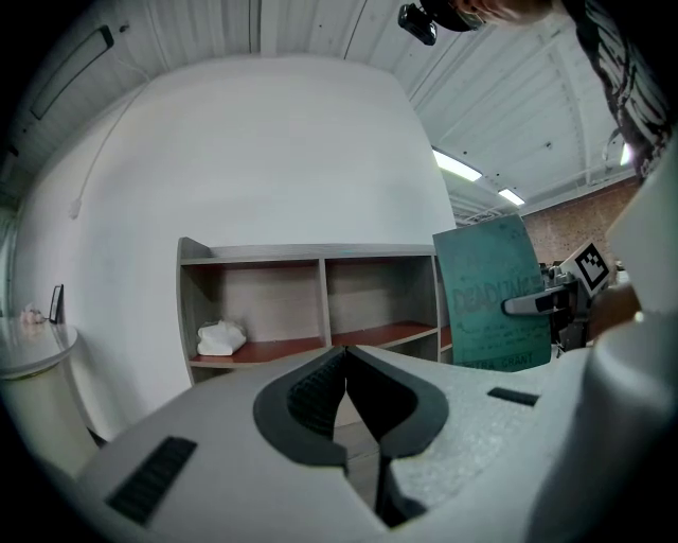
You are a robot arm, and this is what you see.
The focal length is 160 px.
Question: Where along the depth axis is the point at (x=338, y=193), counting from the camera in meters? Return JSON.
Answer: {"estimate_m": 0.495}

Question: Check which of the point at (x=426, y=398) and the point at (x=248, y=191) is farther from the camera. Return JSON.
Answer: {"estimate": "point at (x=248, y=191)"}

Question: Camera distance of the point at (x=267, y=208) in meters? Return JSON.
Answer: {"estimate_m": 0.428}

Question: Estimate depth: the point at (x=316, y=184). [meters] Return JSON.
Answer: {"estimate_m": 0.477}

Question: How far off is the point at (x=460, y=290) from whoever took this picture in meters? Return JSON.
Answer: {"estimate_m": 0.225}

Question: What's the z-distance of the point at (x=301, y=195) from the camera in meters? Return JSON.
Answer: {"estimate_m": 0.460}

